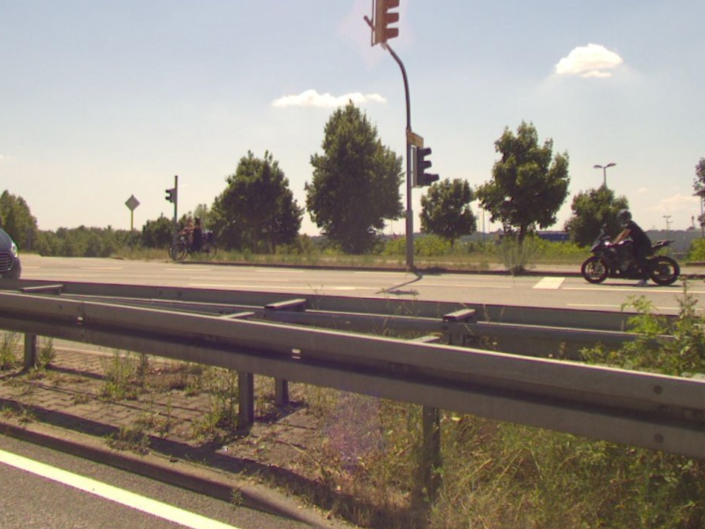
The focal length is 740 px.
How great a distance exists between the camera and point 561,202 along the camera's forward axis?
39.3 m

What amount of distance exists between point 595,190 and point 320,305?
39174mm

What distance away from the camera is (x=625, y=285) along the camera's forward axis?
16844 millimetres

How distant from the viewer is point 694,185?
3467cm

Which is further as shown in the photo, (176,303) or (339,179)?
(339,179)

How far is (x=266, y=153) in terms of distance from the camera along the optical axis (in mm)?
56956

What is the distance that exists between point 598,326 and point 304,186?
31.2 m

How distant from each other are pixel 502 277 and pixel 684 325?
9573mm

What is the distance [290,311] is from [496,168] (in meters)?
29.3

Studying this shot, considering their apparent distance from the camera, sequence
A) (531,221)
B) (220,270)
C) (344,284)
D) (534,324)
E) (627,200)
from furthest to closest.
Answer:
(627,200), (531,221), (220,270), (344,284), (534,324)

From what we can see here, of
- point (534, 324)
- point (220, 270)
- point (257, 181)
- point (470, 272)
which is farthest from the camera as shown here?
point (257, 181)

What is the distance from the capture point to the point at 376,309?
11.8 meters

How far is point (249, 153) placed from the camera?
5852 cm

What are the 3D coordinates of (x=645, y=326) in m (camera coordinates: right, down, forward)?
(3.71, 0.75, 10.01)

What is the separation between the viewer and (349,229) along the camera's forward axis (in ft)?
129

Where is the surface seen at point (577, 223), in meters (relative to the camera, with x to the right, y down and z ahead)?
(13.70, -2.56, 47.16)

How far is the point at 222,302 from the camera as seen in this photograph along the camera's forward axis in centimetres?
1292

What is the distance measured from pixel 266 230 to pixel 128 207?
3346 centimetres

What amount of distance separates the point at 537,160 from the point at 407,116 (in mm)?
19121

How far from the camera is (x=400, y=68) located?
21.3 meters

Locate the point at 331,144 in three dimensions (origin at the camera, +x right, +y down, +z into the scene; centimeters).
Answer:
(-111, -617, 3918)

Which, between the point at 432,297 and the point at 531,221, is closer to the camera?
the point at 432,297

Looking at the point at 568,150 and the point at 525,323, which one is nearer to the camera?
the point at 525,323
